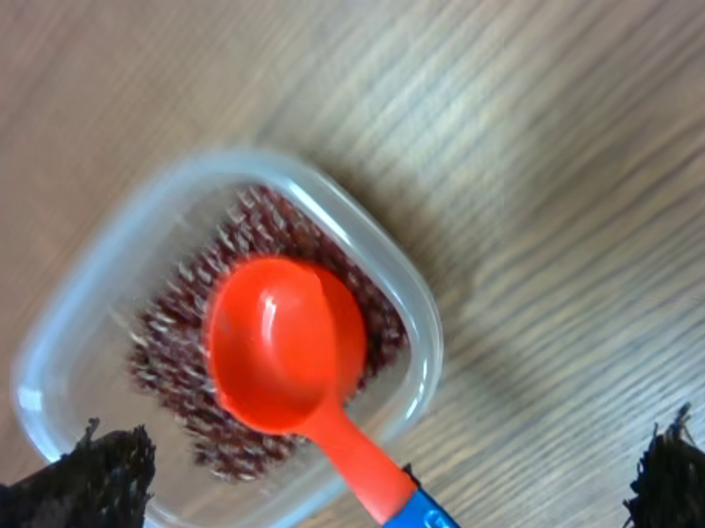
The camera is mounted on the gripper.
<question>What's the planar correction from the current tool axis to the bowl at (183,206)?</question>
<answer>3 inches to the left, then 1 inch up.</answer>
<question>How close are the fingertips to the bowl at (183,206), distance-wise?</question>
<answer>About 5 inches.</answer>
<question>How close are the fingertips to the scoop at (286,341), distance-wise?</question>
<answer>About 4 inches.</answer>
